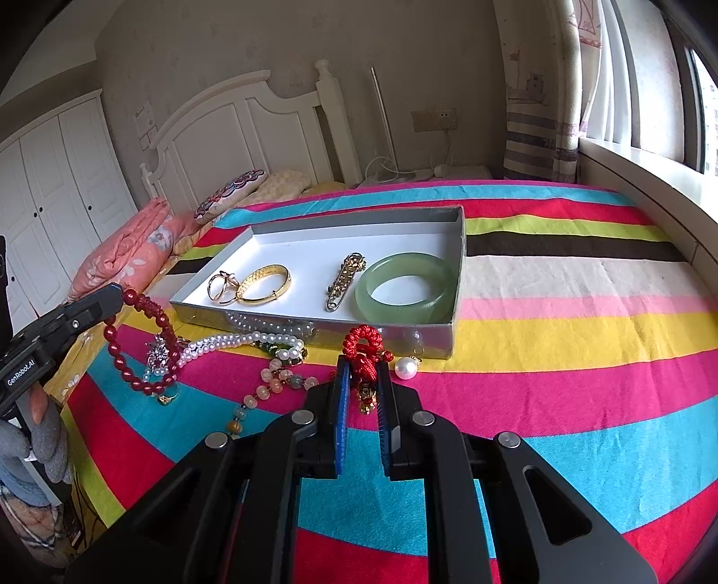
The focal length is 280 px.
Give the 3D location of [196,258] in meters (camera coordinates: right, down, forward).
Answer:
(-0.299, -0.068, 0.436)

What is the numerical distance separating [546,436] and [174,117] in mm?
1832

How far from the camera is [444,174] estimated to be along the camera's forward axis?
0.896 metres

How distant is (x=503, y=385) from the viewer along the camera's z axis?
0.462 ft

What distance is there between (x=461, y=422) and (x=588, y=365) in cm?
9.4

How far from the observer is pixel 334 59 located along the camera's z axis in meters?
0.813

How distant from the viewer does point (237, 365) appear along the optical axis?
20.5 centimetres

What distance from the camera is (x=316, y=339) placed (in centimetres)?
19.5

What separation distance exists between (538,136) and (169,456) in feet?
3.111

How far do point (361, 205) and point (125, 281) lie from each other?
3.278ft

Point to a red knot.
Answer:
(361,343)

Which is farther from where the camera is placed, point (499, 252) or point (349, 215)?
point (349, 215)

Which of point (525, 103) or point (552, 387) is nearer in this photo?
point (552, 387)

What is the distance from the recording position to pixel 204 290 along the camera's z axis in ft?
0.993

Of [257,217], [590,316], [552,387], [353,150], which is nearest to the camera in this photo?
[552,387]

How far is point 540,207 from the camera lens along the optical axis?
295 millimetres

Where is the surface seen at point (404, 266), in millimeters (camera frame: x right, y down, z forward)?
(37, -26, 235)

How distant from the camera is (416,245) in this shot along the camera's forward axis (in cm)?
27.8
